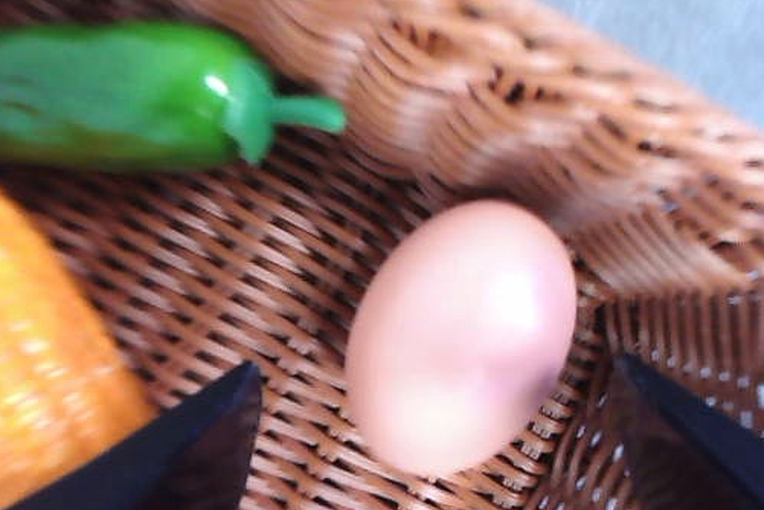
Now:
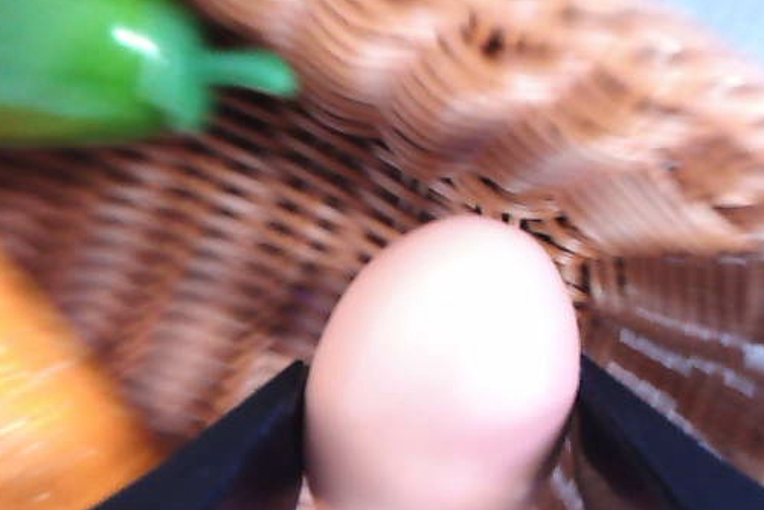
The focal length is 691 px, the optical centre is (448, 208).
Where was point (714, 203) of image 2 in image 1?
[710, 242]
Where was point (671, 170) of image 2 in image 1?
[671, 211]
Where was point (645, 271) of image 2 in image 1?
[658, 314]
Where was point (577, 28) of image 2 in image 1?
[583, 82]
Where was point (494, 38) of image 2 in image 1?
[516, 90]
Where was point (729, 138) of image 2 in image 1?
[718, 179]
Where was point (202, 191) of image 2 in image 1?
[253, 224]
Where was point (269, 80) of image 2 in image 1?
[326, 119]
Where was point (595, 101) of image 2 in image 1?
[600, 145]
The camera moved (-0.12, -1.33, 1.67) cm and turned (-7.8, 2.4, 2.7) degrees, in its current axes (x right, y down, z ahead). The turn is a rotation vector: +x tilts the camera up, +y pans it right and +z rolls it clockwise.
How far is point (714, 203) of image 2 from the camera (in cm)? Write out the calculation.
Same point in image 1: (710, 242)
Lens distortion: small
Without the rotation = (710, 242) rotated by (7.8, -2.4, -2.7) degrees = (677, 136)
Disparity in y = 136 - 203 = -67 px
Pixels from centre = 136 - 208 = -72 px
Depth = (focal length × move down - pixels from centre × move ahead) / disparity = (691 × (-1.33) - (-72) × 1.67) / (-67) = (-919.03 - (-120.24)) / (-67) = -798.79 / (-67) = 11.9 cm
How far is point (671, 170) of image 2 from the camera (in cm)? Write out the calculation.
Same point in image 1: (671, 211)
Lens distortion: small
Without the rotation = (671, 211) rotated by (7.8, -2.4, -2.7) degrees = (639, 107)
Disparity in y = 107 - 170 = -63 px
Pixels from centre = 107 - 208 = -101 px
Depth = (focal length × move down - pixels from centre × move ahead) / disparity = (691 × (-1.33) - (-101) × 1.67) / (-63) = (-919.03 - (-168.67)) / (-63) = -750.36 / (-63) = 11.9 cm
